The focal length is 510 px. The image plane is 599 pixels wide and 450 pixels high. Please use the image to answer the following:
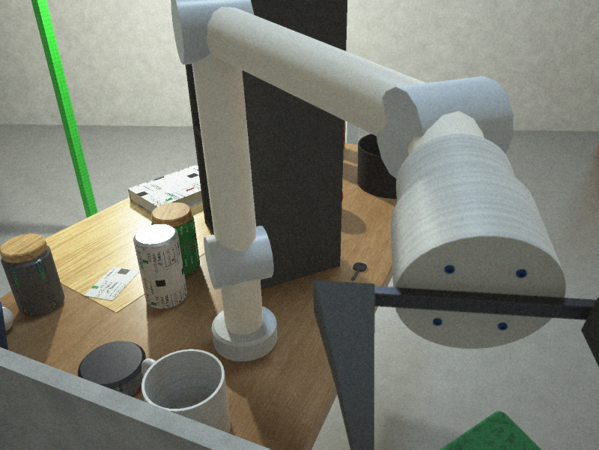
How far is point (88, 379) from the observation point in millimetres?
644

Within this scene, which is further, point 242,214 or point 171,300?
point 171,300

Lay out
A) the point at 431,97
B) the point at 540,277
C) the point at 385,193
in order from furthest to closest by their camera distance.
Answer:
the point at 385,193, the point at 431,97, the point at 540,277

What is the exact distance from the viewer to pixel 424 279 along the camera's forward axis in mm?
259

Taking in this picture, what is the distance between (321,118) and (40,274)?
480 mm

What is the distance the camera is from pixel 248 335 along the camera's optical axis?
0.71 meters

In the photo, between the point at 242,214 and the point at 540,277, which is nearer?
the point at 540,277

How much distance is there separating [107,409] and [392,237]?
1.157 ft

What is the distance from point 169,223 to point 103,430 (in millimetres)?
376

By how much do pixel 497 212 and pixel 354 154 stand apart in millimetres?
1117

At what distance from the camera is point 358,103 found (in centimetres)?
41.3

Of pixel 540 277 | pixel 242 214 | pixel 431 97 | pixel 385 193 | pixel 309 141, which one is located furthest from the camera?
pixel 385 193

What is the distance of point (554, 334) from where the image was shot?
1.75m

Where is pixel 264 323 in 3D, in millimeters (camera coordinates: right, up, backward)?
(-49, -139, -729)

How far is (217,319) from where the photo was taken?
73.7cm

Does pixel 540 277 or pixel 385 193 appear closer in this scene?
pixel 540 277

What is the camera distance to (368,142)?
1216 millimetres

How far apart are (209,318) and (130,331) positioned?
0.384ft

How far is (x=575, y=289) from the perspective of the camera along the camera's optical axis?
1.96 meters

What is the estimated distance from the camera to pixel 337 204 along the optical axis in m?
0.84

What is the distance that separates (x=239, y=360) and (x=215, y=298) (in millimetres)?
154

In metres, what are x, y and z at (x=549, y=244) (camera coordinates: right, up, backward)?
(0.122, -0.009, -0.251)

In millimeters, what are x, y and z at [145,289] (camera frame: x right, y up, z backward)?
(-239, -100, -801)
